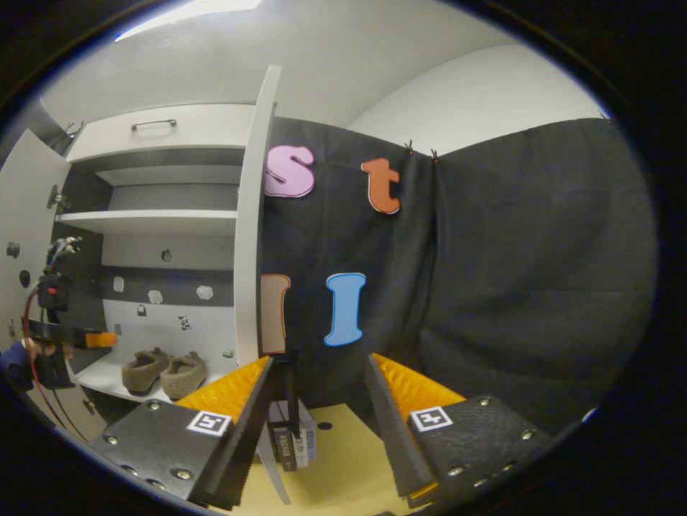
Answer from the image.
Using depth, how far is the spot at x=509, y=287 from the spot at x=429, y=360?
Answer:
roughly 50.2 centimetres
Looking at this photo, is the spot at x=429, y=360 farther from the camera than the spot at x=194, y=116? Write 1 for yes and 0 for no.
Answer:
1
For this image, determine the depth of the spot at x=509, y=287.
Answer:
roughly 72.0 centimetres
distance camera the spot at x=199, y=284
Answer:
roughly 58.9 centimetres
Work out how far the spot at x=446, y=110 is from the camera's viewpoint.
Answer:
roughly 116.6 centimetres
